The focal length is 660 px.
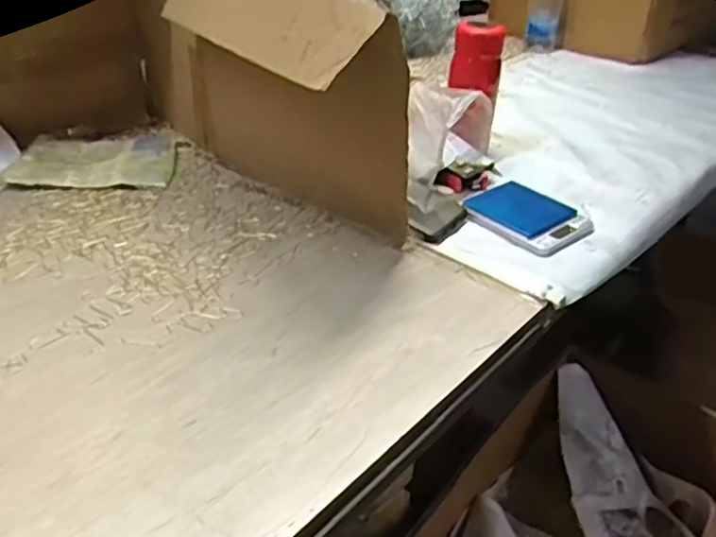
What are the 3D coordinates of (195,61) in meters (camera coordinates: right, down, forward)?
(-0.217, -0.275, 0.885)

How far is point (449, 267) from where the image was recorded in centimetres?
70.5

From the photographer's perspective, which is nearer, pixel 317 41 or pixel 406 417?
pixel 406 417

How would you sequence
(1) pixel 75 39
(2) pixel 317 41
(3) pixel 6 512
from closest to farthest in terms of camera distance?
1. (3) pixel 6 512
2. (2) pixel 317 41
3. (1) pixel 75 39

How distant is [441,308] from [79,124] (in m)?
0.643

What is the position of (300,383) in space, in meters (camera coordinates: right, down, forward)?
(-0.048, 0.096, 0.556)

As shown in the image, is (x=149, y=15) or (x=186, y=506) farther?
(x=149, y=15)

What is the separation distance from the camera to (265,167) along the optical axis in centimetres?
85.9

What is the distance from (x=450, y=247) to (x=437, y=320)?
0.140 metres

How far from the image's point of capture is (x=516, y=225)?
0.769 metres

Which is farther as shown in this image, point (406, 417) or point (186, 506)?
point (406, 417)

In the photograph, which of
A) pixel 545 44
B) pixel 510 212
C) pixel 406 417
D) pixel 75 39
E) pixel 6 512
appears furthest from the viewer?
pixel 545 44

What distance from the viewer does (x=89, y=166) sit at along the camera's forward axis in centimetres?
86.8

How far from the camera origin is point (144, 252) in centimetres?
71.7

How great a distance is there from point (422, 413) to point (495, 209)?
1.119 ft

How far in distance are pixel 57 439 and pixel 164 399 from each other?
0.269ft

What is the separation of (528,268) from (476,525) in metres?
0.426

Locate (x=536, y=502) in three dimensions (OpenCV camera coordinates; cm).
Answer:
(27.0, 35.4, 100.8)

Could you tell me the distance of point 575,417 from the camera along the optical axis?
42.01 inches

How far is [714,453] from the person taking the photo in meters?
1.015

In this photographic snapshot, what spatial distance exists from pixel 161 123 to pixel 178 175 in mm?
188

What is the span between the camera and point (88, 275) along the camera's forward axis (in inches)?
26.79

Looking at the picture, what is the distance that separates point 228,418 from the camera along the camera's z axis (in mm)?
518
